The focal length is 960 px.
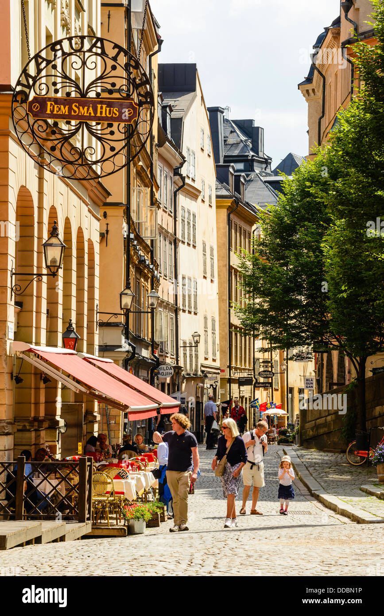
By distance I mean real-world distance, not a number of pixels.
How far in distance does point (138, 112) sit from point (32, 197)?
5919mm

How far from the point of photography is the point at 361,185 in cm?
2334

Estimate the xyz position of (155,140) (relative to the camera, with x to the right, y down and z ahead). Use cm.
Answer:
(-176, -802, 4575)

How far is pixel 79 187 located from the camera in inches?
933

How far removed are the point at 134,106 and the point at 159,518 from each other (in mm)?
7332

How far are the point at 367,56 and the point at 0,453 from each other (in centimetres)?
1375

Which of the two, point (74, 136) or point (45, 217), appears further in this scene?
point (74, 136)

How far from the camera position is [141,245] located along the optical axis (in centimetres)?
3853

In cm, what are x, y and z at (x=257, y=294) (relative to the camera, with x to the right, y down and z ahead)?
(254, -51, 3700)

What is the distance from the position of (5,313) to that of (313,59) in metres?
50.7

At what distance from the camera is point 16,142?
16703mm

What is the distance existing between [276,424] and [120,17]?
37.0 metres

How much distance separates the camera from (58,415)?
2058 centimetres

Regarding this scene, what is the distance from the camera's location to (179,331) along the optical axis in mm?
54594

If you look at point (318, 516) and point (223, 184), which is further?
point (223, 184)

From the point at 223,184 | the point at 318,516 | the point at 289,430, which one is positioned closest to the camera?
the point at 318,516

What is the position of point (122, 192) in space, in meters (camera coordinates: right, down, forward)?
(-2.31, -3.86, 32.00)

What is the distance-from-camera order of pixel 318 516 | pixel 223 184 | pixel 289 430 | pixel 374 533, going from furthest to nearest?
pixel 223 184 > pixel 289 430 > pixel 318 516 > pixel 374 533

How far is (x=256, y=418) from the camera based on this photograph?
206 feet

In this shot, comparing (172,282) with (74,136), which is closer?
(74,136)

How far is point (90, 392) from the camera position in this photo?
17.1 meters

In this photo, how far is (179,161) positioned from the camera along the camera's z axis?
2108 inches

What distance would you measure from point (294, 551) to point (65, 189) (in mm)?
12581
